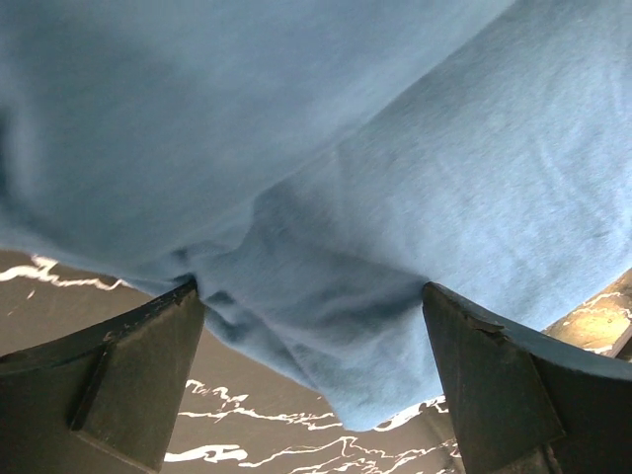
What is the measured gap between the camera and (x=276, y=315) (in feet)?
0.446

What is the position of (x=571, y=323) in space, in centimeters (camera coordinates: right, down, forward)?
(17.8, 5.8, 26.7)

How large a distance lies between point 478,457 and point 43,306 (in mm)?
147

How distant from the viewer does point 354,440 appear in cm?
24.5

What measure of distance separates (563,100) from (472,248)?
6.0 centimetres

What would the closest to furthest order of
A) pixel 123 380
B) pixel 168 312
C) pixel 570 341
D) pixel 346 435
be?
pixel 123 380 → pixel 168 312 → pixel 346 435 → pixel 570 341

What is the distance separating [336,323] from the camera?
0.466ft

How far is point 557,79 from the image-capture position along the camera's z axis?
0.128 metres

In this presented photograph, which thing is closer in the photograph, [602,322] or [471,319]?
[471,319]

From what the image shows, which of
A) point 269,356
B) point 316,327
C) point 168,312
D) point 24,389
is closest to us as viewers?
point 24,389

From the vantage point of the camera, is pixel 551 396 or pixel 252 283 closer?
pixel 551 396

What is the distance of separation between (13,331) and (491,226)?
178mm

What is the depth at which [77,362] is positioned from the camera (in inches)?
2.82

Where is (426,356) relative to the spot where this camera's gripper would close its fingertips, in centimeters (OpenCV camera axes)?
(4.7, 2.9, 1.1)

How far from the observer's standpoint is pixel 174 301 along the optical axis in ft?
0.393

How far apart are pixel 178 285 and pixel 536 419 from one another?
110 millimetres

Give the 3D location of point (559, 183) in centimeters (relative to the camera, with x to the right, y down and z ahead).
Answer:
(9.3, -2.2, 14.7)

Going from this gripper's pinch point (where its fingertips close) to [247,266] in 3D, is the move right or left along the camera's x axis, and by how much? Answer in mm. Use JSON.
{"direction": "left", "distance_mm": 22}

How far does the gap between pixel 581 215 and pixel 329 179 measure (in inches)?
4.21

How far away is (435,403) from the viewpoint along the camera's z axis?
0.256 m

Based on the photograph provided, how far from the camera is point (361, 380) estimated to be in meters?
0.156

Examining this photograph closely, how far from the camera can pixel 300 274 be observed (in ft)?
0.436

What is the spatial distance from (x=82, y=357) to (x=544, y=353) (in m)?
0.093

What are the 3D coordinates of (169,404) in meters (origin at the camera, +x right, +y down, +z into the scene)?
(-0.045, 0.050, 0.116)

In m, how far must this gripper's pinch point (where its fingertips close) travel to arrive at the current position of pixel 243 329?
0.033

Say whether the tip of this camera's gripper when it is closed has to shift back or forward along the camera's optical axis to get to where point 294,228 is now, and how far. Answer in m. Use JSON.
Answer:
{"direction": "back", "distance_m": 0.020}

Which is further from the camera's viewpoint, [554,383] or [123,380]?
[123,380]
